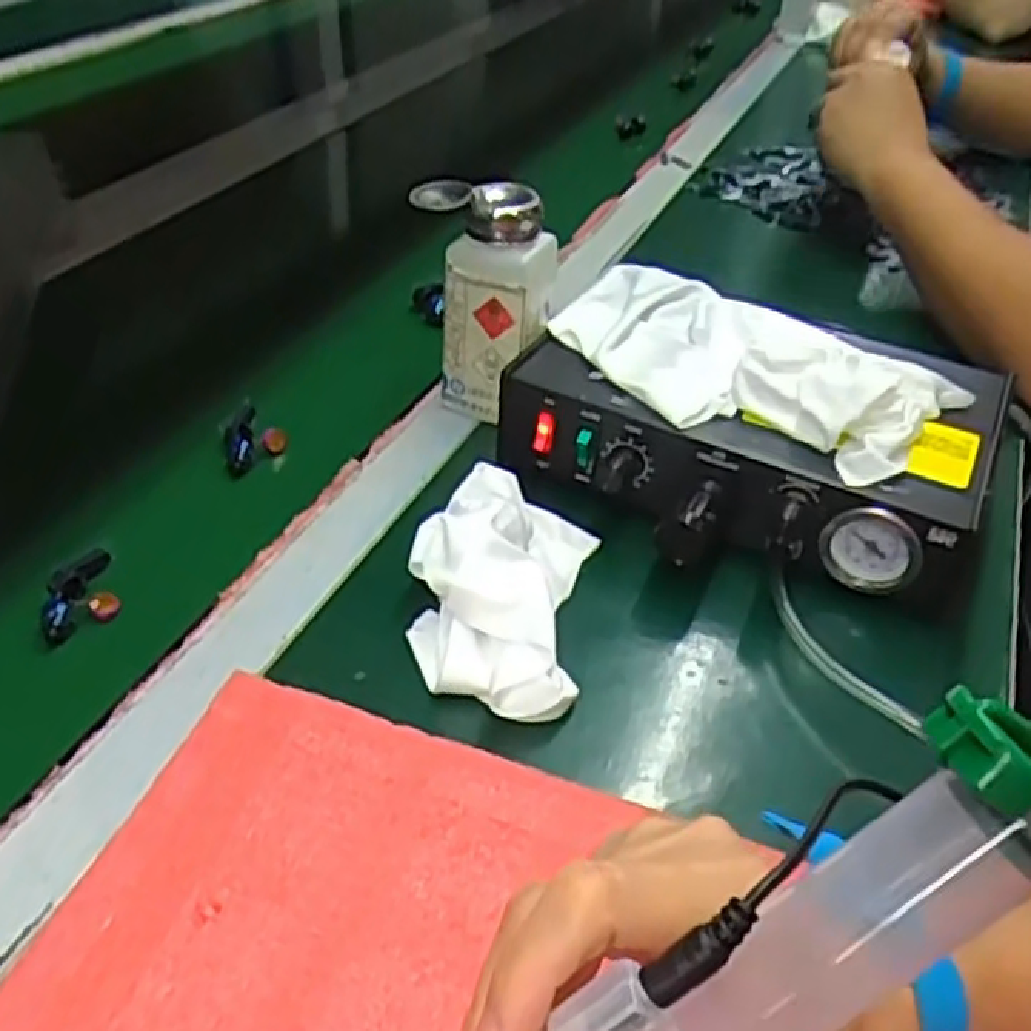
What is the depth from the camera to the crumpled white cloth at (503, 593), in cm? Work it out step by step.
Edge pixels: (504, 469), (504, 719)
True size across the line of sight ≈ 11.1 cm
Size in the image = 719 - 469 = 250 px
Focal length ≈ 1000 px
Distance = focal length × true size / size in the image = 1000 × 11.1 / 250 = 44.4 cm
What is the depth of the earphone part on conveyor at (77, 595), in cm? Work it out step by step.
Edge pixels: (41, 633), (119, 597)
True size across the line of sight ≈ 3.8 cm
Size in the image = √((119 - 41)² + (633 - 597)²) = 86 px
Distance = focal length × true size / size in the image = 1000 × 3.8 / 86 = 44.2 cm
